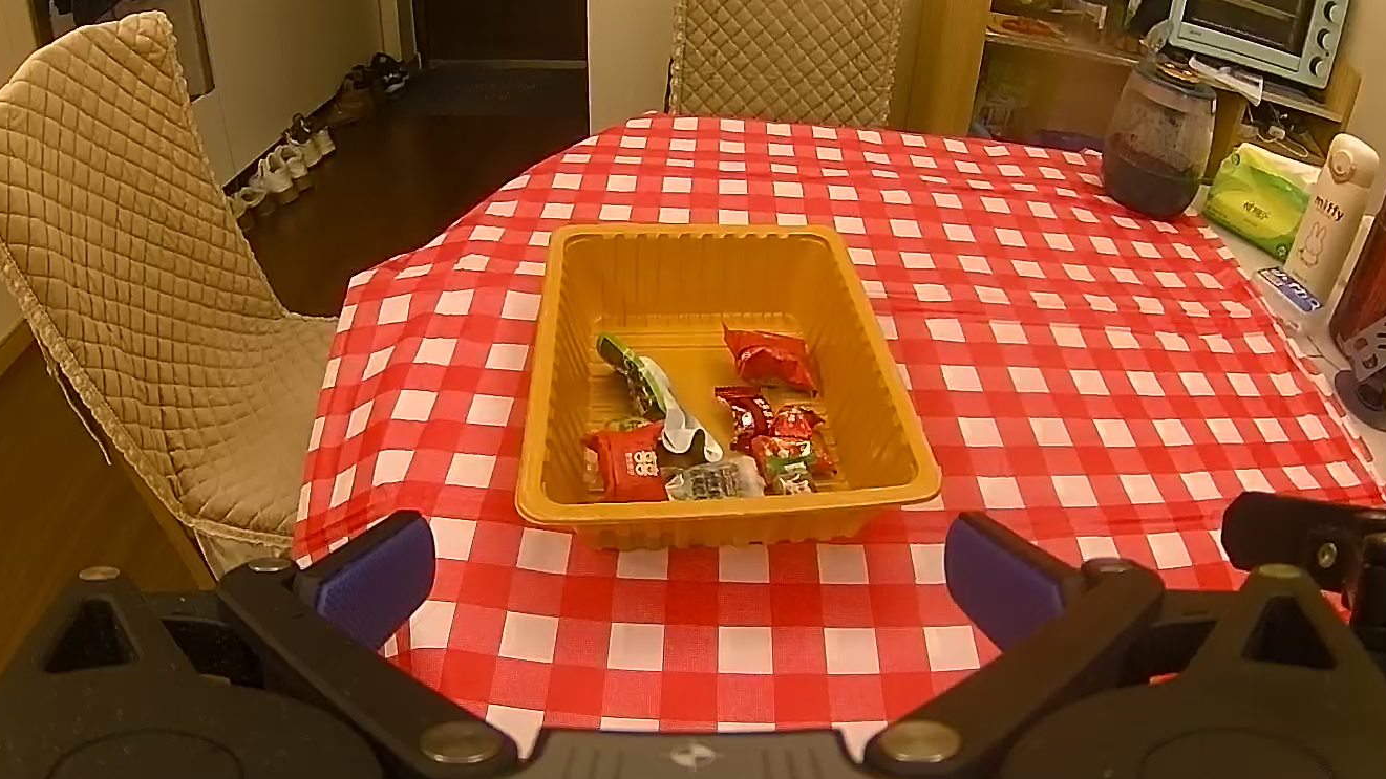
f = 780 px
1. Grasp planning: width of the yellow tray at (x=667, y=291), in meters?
0.218m
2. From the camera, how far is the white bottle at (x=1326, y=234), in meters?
0.635m
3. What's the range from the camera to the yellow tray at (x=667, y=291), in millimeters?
601mm
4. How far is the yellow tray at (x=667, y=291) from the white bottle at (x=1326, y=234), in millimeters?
712mm
